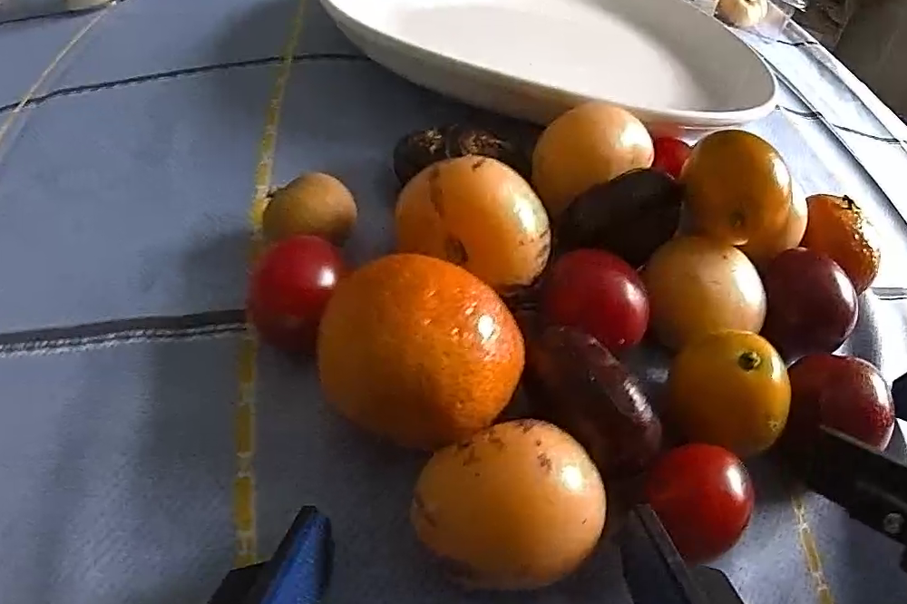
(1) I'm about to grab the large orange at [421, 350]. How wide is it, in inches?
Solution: roughly 1.8in
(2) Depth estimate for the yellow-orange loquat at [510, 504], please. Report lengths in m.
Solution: roughly 0.104m
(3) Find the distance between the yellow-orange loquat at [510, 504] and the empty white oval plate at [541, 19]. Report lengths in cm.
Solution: roughly 32.2cm
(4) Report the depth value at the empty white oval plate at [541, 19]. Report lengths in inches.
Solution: roughly 12.0in
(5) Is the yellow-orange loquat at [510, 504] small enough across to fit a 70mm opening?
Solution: yes
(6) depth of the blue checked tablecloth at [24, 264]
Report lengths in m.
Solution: roughly 0.151m
